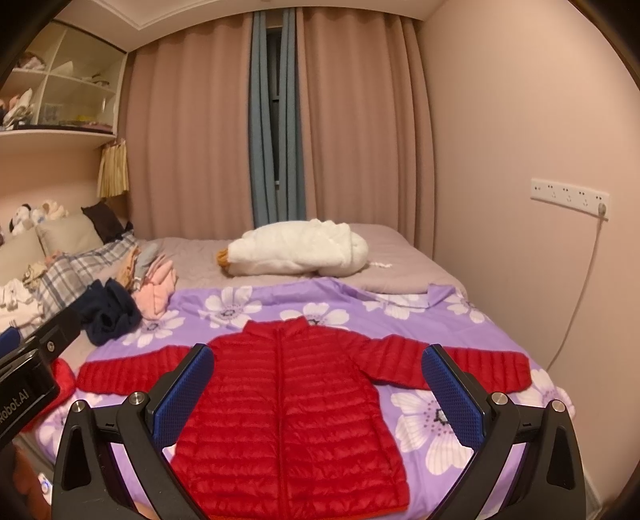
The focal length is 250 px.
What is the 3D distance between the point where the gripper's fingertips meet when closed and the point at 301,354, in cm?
45.3

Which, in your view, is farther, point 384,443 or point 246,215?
point 246,215

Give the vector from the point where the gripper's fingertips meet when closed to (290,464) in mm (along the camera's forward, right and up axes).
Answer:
(151, -43, -235)

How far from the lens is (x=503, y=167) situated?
33.36 inches

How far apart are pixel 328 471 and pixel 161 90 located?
2.12 m

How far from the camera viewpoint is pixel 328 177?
4.743 feet

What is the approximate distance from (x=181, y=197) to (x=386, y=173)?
1.36 metres

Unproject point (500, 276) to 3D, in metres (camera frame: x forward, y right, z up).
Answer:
(0.994, 0.897, -0.003)

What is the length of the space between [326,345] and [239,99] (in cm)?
151.9

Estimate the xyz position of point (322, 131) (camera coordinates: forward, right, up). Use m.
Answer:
(1.336, 0.018, 0.885)

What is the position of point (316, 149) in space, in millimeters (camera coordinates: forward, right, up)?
(1385, -17, 777)

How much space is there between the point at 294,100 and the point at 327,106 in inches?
8.33

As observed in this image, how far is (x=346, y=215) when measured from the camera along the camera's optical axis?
1536 mm

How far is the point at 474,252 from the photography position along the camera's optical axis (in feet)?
3.95

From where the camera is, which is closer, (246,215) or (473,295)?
(473,295)

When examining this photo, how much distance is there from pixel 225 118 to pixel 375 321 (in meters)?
1.48

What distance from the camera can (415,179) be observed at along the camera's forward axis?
1503 millimetres

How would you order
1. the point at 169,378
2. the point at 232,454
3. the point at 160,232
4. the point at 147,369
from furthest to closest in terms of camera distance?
the point at 160,232 > the point at 147,369 > the point at 232,454 > the point at 169,378

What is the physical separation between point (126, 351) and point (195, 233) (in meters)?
1.11

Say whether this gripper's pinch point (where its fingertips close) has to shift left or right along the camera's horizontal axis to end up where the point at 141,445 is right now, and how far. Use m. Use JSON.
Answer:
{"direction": "left", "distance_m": 0.052}

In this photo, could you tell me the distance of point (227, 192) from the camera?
1443 mm

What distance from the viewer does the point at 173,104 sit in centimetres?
117.5

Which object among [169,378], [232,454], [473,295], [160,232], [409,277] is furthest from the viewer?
[160,232]

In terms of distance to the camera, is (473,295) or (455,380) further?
(473,295)

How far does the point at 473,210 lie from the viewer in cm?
115.9

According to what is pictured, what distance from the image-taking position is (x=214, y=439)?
31.5 centimetres

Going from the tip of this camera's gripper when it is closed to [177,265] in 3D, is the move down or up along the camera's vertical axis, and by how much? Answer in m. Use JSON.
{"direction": "up", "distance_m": 0.092}
